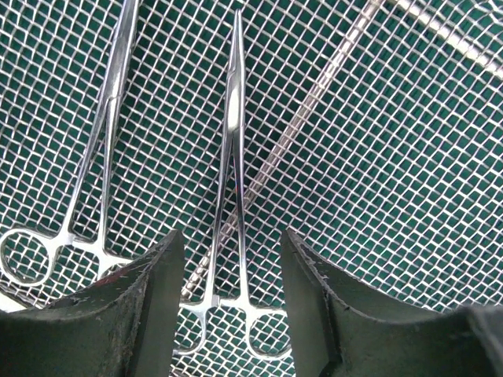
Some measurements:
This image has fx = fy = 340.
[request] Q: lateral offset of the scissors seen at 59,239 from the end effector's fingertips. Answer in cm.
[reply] 8.2 cm to the left
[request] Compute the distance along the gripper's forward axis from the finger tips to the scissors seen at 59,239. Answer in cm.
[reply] roughly 0.5 cm
